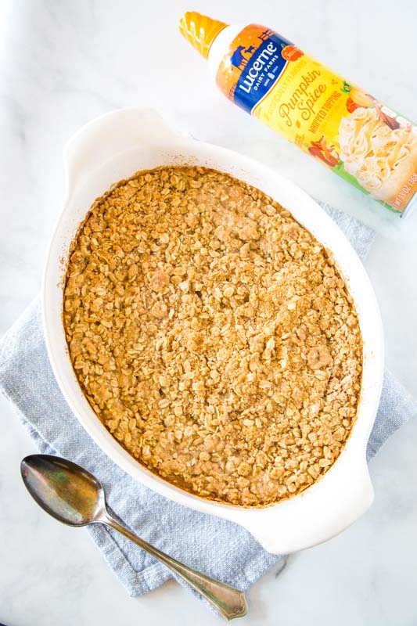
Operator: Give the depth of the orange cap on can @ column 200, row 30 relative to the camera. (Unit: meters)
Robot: 0.744 meters
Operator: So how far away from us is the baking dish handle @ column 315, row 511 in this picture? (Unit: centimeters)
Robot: 68.4 centimeters
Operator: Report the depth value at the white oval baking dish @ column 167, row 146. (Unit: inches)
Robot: 28.6 inches
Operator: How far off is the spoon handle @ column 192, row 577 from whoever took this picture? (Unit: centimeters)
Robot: 73.0 centimeters
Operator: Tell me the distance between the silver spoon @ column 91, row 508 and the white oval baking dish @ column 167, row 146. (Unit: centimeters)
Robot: 27.9 centimeters
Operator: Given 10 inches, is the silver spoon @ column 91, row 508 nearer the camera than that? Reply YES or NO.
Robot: NO
